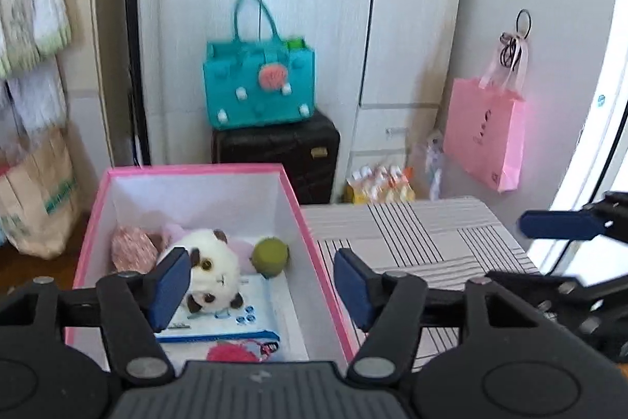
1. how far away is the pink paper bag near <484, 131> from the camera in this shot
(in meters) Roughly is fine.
About 0.99m
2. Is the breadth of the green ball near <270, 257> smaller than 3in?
Yep
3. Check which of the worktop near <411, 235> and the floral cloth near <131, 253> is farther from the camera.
The worktop
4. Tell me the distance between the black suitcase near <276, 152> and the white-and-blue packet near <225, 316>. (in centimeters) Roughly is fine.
About 74cm
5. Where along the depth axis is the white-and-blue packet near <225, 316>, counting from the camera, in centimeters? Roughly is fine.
About 35cm
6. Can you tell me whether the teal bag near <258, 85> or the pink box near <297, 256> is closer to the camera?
The pink box
